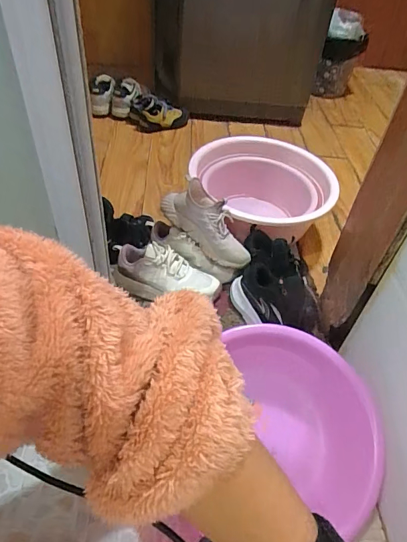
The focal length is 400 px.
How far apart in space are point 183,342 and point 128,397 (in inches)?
1.60

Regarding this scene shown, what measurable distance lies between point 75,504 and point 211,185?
33.71 inches

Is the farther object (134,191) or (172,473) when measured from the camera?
(134,191)

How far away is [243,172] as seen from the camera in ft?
3.82

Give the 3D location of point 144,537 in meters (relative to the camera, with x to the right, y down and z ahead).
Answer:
(-0.090, 0.411, 0.615)

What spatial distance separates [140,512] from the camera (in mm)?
195

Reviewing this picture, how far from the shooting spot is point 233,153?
113.7 centimetres

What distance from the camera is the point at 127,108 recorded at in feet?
4.91

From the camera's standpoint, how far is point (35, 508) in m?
0.63

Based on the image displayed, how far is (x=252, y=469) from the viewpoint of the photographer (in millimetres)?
228

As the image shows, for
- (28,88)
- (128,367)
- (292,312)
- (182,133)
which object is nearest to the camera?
(128,367)

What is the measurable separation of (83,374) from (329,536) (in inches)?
6.77

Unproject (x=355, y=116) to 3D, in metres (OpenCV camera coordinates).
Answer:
(0.641, -0.653, 1.681)

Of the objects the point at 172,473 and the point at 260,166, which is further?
the point at 260,166

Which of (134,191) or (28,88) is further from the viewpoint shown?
(134,191)

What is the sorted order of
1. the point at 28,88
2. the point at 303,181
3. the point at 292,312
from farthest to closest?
the point at 303,181 > the point at 292,312 > the point at 28,88

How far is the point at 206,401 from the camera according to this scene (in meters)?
0.21

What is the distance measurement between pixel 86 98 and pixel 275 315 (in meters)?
0.52

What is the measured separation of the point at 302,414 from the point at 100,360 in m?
0.65

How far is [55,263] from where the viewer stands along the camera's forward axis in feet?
0.68

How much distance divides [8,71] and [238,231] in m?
0.58

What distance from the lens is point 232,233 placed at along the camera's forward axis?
964 mm

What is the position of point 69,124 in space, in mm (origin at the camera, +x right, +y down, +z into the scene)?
(-188, -206, 563)
